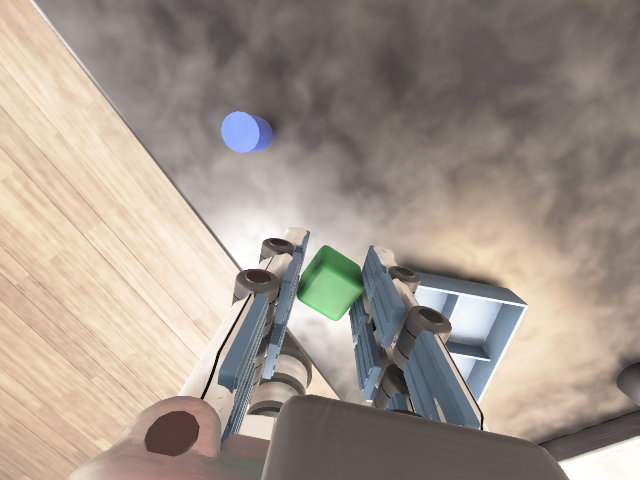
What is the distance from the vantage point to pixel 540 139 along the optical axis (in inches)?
9.61

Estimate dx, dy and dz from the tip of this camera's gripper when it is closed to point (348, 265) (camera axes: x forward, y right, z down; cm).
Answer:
(1.7, 1.2, -1.2)

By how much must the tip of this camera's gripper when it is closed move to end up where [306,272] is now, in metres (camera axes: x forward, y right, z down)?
(0.022, -0.013, -0.007)

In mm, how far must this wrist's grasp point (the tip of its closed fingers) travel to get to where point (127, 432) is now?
110

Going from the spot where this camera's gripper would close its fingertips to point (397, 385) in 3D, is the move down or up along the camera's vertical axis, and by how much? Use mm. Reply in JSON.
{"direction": "down", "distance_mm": 26}

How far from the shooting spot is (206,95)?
0.241 metres

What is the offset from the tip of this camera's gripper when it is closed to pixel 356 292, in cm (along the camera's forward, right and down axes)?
(0.7, 1.5, 0.2)

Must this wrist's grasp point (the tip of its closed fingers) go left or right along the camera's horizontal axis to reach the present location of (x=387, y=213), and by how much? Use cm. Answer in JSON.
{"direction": "right", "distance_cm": 6.0}

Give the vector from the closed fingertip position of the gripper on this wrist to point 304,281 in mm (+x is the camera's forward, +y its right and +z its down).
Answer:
(11, -14, -4)

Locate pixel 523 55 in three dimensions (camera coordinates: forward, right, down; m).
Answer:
(0.224, 0.163, -0.147)

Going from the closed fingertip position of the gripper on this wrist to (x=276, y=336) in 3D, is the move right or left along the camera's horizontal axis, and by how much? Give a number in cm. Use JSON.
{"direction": "left", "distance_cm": 2.3}

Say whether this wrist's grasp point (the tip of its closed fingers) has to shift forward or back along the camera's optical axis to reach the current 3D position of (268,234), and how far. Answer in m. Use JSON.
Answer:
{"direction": "forward", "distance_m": 0.134}

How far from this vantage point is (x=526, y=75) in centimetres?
22.8

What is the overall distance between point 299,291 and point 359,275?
35 mm

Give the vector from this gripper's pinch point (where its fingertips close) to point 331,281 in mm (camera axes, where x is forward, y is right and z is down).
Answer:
(5, 1, -5)

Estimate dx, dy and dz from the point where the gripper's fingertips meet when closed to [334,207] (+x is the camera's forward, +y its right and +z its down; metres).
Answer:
(0.123, 0.009, -0.058)

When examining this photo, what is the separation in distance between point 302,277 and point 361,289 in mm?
38

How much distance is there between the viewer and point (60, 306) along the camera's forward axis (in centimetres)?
144.8

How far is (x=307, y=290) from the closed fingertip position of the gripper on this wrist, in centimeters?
1.4

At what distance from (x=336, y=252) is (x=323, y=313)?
37 millimetres
